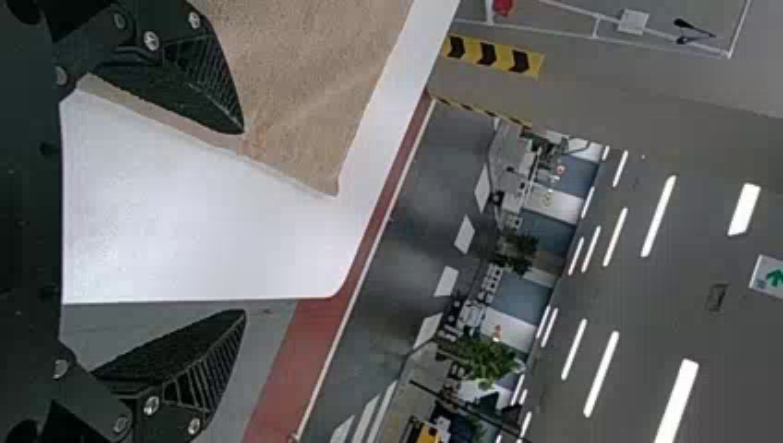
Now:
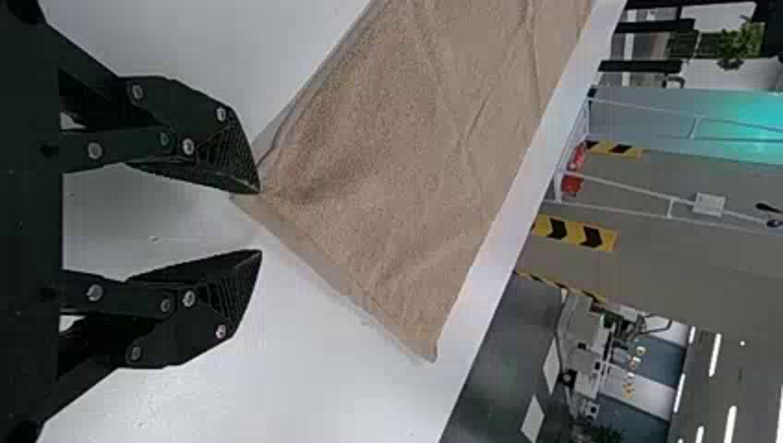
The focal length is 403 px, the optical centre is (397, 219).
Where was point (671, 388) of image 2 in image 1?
[581, 199]
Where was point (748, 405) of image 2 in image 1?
[635, 206]
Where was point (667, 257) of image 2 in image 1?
[587, 79]
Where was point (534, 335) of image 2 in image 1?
[467, 162]
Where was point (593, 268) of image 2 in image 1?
[520, 94]
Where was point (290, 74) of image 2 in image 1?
out of view
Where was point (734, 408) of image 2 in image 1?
[625, 210]
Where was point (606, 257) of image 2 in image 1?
[532, 82]
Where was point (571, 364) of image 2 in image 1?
[500, 186]
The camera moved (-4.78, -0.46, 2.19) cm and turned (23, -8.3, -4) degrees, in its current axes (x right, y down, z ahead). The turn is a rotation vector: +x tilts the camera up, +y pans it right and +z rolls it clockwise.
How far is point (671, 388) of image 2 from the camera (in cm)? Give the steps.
Same point in image 1: (581, 199)
Lens distortion: small
Without the rotation = (581, 199) rotated by (-23, 8.3, 4) degrees = (670, 391)
Parallax in y = 391 − 388 = 3 px, too small to triangulate
Depth ≈ 1192.3 cm
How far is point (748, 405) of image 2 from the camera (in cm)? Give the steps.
Same point in image 1: (635, 206)
Lens distortion: small
Without the rotation = (635, 206) rotated by (-23, 8.3, 4) degrees = (742, 407)
Parallax in x = 742 − 748 = -6 px, too small to triangulate
Depth ≈ 609.7 cm
